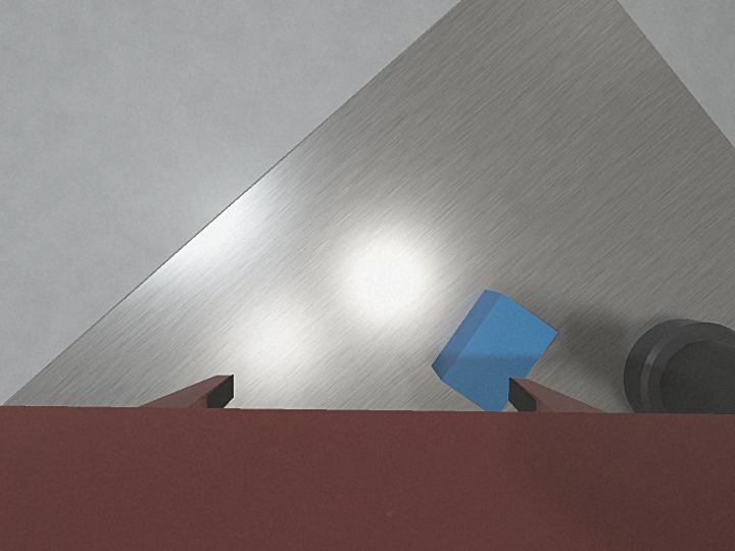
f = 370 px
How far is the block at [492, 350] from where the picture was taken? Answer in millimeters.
247 mm
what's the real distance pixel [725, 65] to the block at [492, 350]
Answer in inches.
45.8 in
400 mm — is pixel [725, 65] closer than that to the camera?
no
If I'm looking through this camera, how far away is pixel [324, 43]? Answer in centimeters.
87.2 cm
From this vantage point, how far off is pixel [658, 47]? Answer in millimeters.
896 mm
